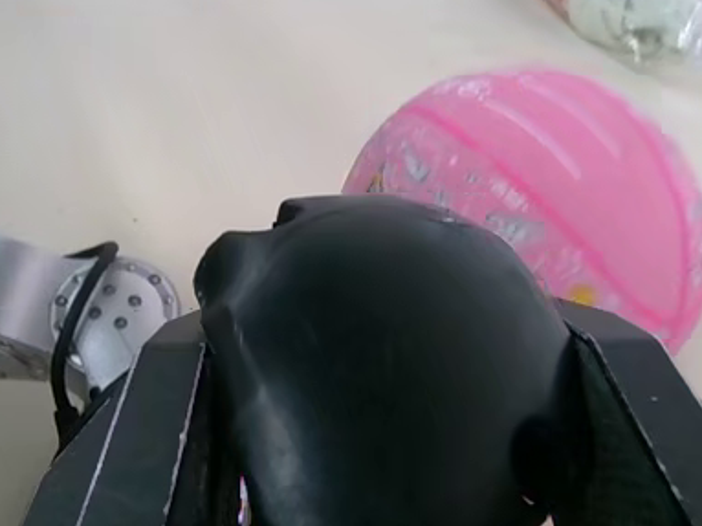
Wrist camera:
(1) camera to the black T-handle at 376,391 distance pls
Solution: Close to 6.9cm.
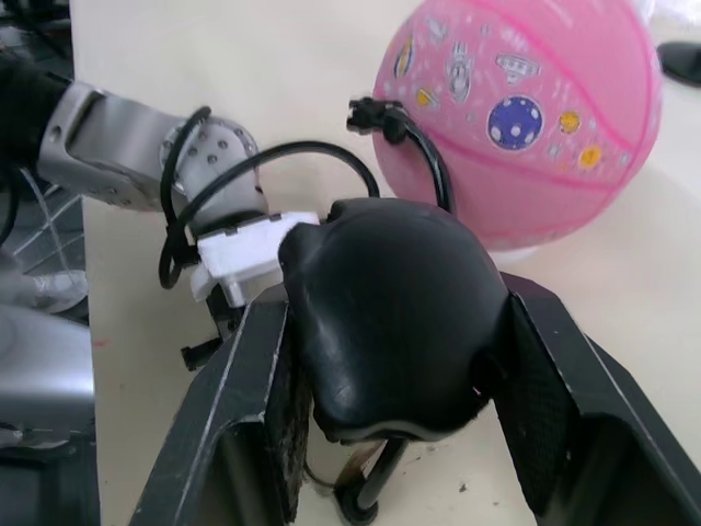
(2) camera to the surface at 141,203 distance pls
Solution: Close to 26.0cm.
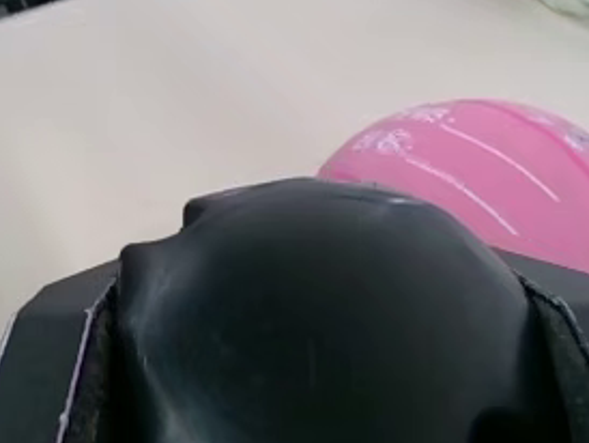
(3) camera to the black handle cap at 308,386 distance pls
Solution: Close to 6.8cm.
